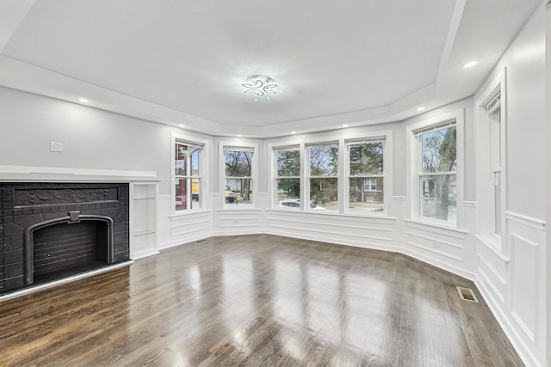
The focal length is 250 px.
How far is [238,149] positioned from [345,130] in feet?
8.74

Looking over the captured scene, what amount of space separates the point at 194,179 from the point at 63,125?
8.39ft

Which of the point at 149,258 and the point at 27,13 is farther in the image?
the point at 149,258

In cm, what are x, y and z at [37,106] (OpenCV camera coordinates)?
(-322, -105, 334)

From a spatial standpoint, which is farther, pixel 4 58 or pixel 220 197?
pixel 220 197

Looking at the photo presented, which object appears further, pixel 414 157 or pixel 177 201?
pixel 177 201

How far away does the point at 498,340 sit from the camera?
2051mm

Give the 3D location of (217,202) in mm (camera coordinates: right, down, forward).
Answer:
(-1424, 464, 6051)

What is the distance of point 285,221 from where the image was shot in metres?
6.02

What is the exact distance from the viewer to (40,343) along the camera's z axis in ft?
6.57

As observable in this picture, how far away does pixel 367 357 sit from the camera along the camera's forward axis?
1835mm

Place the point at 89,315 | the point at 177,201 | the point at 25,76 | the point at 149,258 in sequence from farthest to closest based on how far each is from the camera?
the point at 177,201
the point at 149,258
the point at 25,76
the point at 89,315

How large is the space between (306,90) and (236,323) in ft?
10.4

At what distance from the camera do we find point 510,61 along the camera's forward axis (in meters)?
2.19

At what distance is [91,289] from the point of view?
3.03 metres

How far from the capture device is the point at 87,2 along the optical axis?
1914mm

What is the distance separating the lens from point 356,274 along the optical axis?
3480 millimetres

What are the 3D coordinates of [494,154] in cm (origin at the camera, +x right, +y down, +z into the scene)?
(260, -35, 294)

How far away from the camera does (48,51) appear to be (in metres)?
2.64

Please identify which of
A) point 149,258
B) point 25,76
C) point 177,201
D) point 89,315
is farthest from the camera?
point 177,201

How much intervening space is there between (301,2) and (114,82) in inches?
114

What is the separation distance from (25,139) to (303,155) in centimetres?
470

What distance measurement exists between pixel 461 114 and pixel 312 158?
114 inches
